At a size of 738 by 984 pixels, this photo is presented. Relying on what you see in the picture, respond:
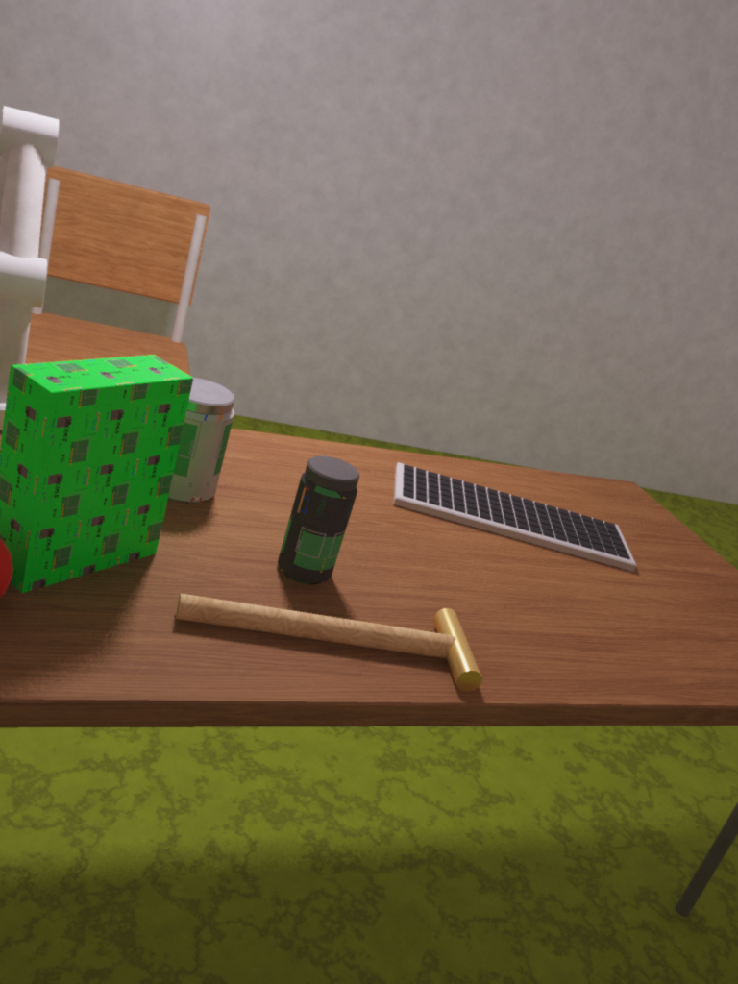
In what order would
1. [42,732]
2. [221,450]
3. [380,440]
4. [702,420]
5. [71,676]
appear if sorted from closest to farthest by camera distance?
[71,676], [221,450], [42,732], [380,440], [702,420]

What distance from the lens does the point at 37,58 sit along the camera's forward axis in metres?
2.781

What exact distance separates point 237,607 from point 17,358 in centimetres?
46.9

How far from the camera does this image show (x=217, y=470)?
1.109 metres

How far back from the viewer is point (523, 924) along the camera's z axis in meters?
1.654

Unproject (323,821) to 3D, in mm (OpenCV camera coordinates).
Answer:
(-88, 632, 1742)

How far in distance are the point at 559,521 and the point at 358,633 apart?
526 millimetres

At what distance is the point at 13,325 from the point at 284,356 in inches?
91.86

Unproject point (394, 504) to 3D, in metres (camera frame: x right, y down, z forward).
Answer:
(0.036, 0.018, 1.270)

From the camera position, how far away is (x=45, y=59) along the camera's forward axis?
109.71 inches

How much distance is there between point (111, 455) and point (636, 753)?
1771mm

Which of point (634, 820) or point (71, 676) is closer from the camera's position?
point (71, 676)

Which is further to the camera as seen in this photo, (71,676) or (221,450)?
(221,450)

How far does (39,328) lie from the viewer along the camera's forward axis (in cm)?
237.3

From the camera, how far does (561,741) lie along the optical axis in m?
2.187

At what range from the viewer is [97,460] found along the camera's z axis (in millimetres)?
851

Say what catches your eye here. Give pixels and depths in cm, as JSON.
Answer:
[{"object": "box", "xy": [87, 463], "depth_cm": 84.3}, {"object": "keyboard", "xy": [511, 516], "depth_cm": 131.0}]

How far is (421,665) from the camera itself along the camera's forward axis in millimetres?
936
